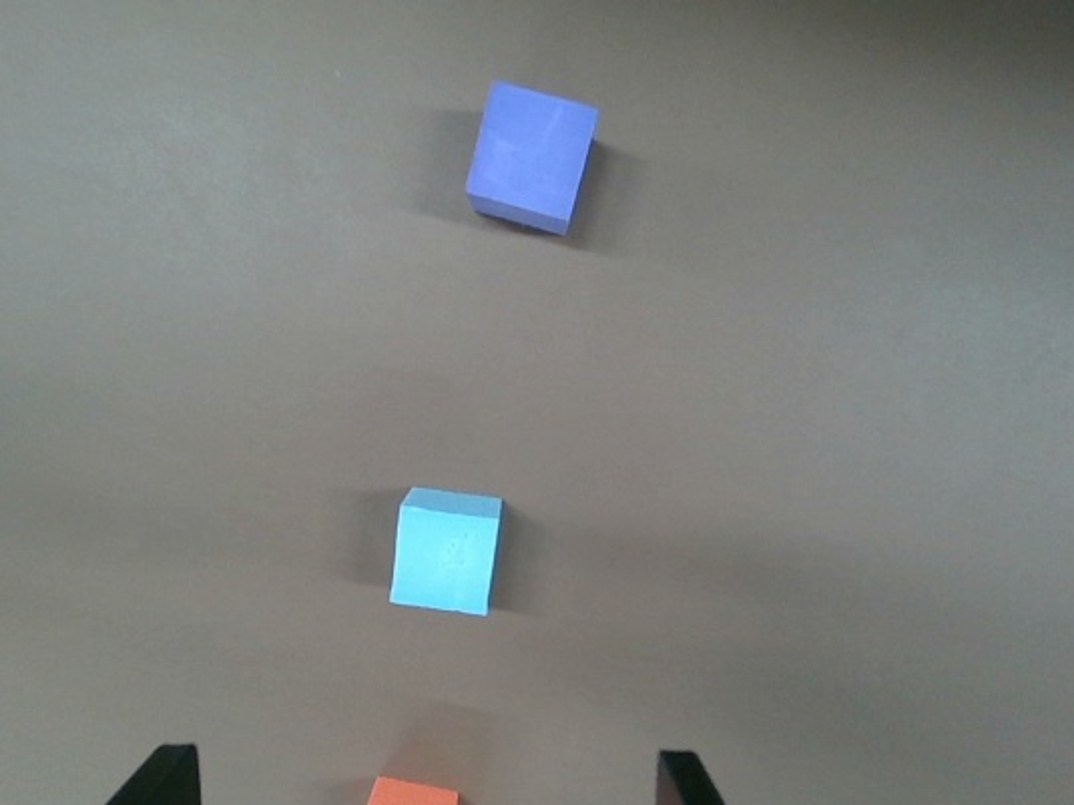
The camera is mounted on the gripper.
2 cm of clearance, enough for the blue block at (x=537, y=135)?
A: No
B: Yes
A
What's the range from the camera to the blue block at (x=537, y=135)?
A: 22.7 cm
B: 41.9 cm
B
